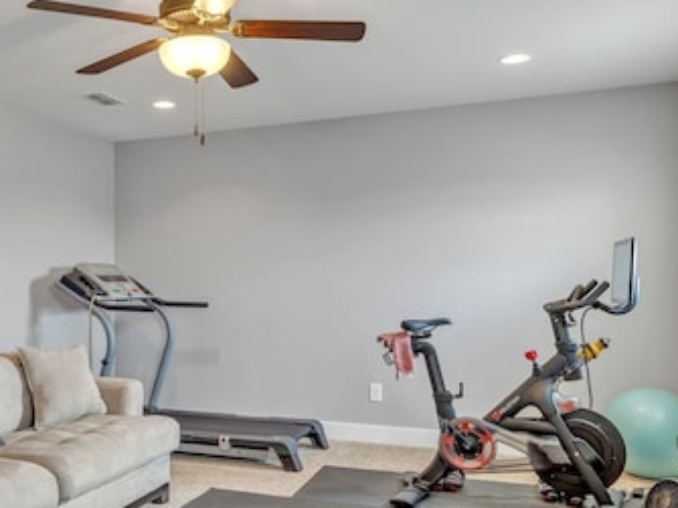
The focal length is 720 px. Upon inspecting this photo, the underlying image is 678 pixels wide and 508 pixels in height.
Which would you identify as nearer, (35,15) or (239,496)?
(35,15)

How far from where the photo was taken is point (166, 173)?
6.11 meters

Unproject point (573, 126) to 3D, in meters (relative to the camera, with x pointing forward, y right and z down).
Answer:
(5.26, 1.55, -0.85)

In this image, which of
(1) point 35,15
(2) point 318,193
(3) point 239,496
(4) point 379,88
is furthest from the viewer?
(2) point 318,193

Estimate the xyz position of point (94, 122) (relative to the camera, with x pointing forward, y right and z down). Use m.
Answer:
(5.42, -1.90, -1.03)

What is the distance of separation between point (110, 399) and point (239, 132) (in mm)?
2748

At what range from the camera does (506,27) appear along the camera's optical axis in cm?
381

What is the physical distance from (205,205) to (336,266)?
4.12 ft

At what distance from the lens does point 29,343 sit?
5044 millimetres

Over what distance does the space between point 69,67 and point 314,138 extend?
2.20 meters

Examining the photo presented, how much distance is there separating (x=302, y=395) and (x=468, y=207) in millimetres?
1903

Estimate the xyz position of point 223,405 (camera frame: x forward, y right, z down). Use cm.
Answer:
(586, -96, 126)

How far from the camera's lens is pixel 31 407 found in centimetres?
360

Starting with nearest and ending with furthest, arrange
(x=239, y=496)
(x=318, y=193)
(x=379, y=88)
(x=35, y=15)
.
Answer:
1. (x=35, y=15)
2. (x=239, y=496)
3. (x=379, y=88)
4. (x=318, y=193)

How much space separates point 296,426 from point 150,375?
1696 mm

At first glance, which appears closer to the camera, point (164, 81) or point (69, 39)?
point (69, 39)

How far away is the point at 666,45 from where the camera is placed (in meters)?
4.30

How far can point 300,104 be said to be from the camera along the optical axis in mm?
5181

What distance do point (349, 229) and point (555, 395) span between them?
84.5 inches

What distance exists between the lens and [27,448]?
3.03m

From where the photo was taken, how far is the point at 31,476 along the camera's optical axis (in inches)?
104

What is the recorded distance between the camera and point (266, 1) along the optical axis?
127 inches

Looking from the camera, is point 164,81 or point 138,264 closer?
point 164,81
